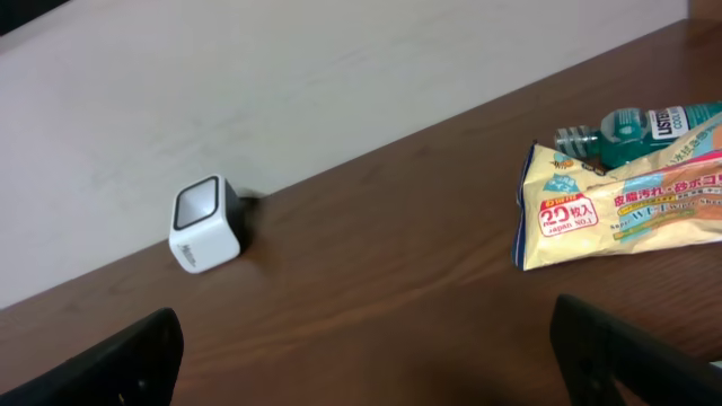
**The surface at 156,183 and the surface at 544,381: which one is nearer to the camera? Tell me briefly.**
the surface at 544,381

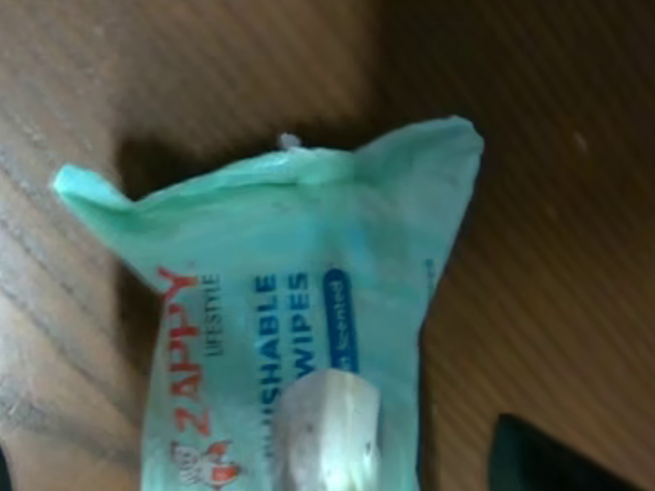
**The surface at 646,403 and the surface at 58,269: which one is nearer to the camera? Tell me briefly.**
the surface at 58,269

